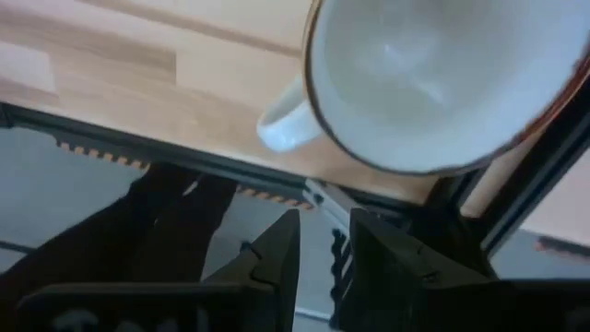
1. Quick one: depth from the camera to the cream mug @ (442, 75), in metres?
The cream mug @ (442, 75) lies at roughly 0.100 meters from the camera.
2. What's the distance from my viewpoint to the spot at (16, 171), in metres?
Looking through the camera, the spot at (16, 171) is about 0.300 meters away.
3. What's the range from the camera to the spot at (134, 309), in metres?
The camera is separated from the spot at (134, 309) by 0.035 meters.
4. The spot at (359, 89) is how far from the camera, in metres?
From the lens, the spot at (359, 89) is about 0.104 meters away.
